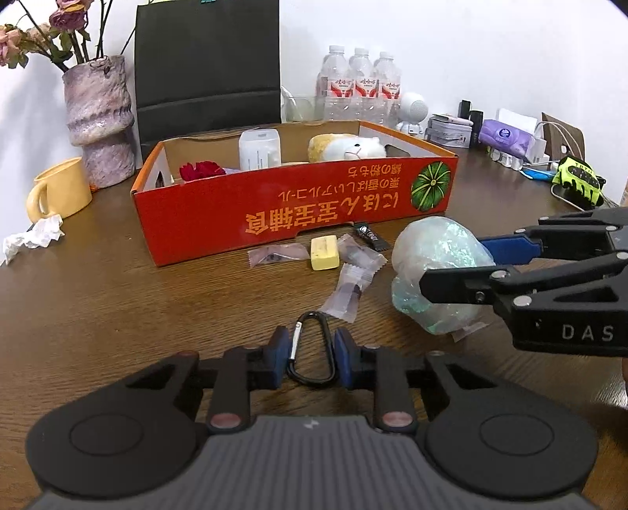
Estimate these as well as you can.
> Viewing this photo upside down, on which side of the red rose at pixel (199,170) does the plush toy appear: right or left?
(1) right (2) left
2
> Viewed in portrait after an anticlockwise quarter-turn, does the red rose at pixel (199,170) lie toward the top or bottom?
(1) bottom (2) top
1
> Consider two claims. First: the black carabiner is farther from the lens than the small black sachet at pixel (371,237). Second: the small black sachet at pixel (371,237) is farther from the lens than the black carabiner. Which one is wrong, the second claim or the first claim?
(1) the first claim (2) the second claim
1
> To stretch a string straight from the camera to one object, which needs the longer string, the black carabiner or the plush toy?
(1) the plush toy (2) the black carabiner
1
